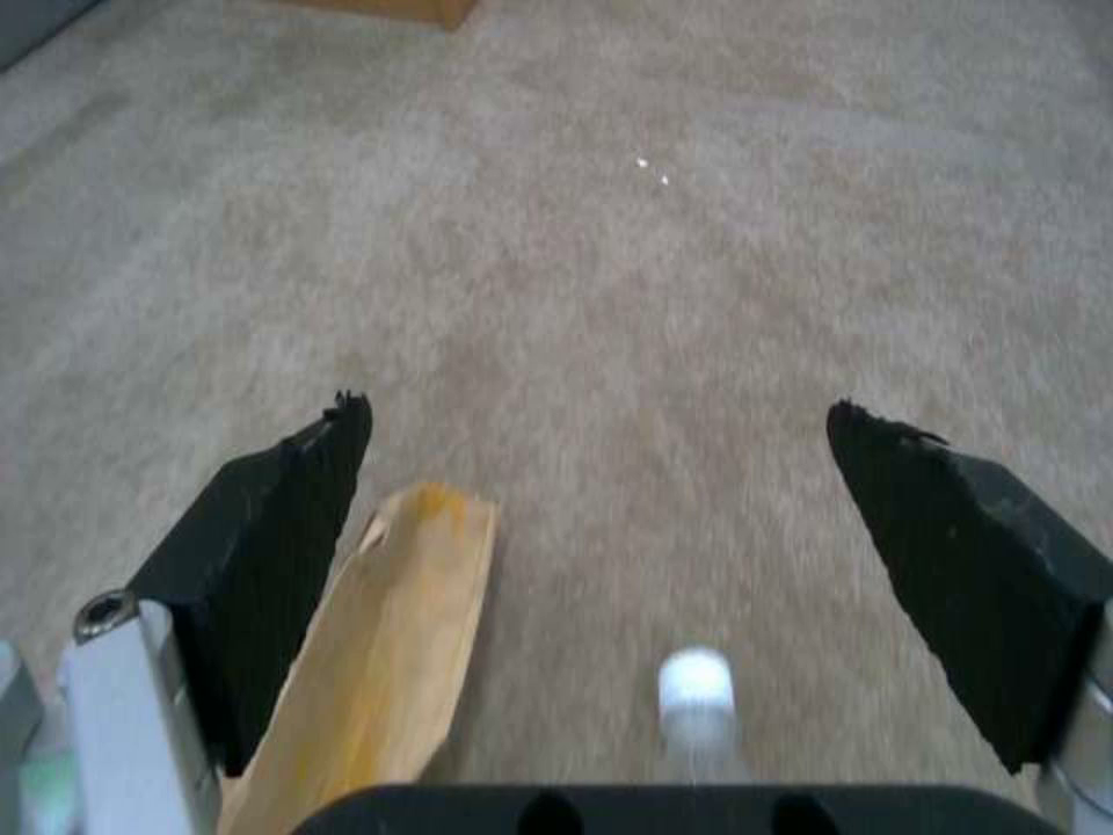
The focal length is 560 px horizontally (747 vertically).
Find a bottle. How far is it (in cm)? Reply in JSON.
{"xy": [693, 680], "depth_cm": 22.8}
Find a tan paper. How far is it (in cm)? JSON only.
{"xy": [365, 709], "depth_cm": 22.4}
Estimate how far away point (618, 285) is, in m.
0.415
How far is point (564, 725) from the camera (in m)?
0.256
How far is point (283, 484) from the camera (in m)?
0.090
